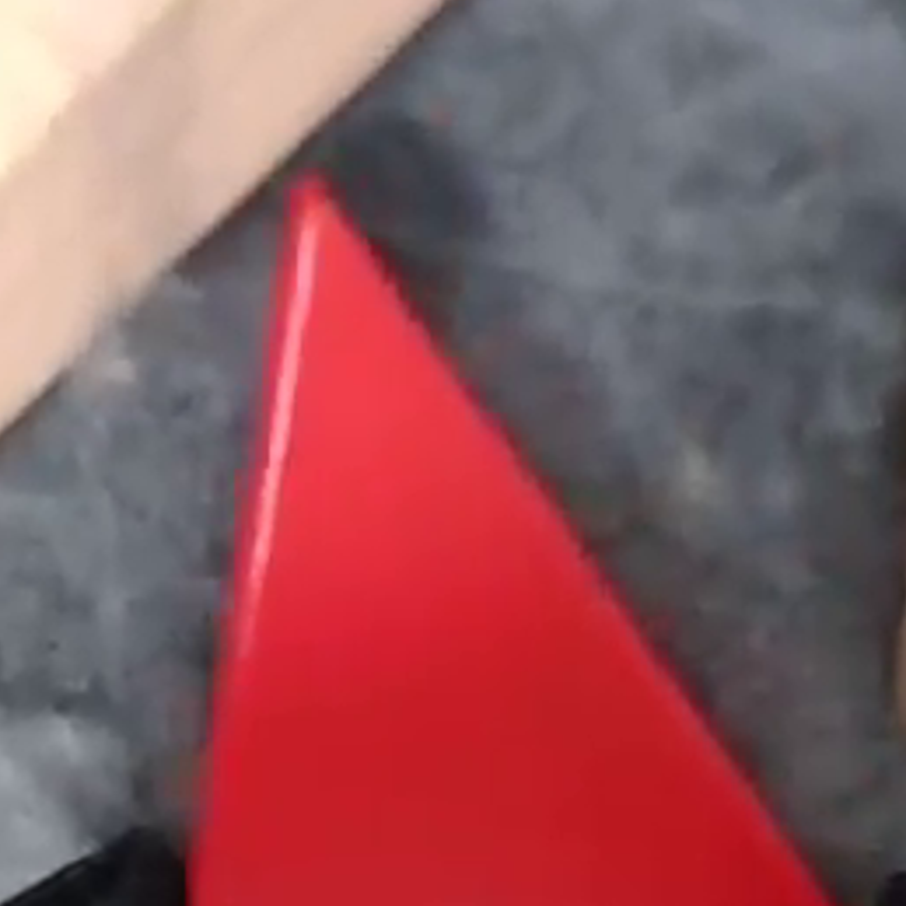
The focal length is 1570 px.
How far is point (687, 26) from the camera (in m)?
0.093
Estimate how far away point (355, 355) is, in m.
0.097
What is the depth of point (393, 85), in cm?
9.5
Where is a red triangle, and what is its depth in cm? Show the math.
Location: (498, 900)
Endpoints: (206, 797), (809, 880)
Span in pixels = sqrt((809 - 206)^2 + (880 - 797)^2) = 609 px
Real span ≈ 4.3 cm
Depth = focal length * real span / span in pixels = 1570 * 4.3 / 609 = 11.1 cm
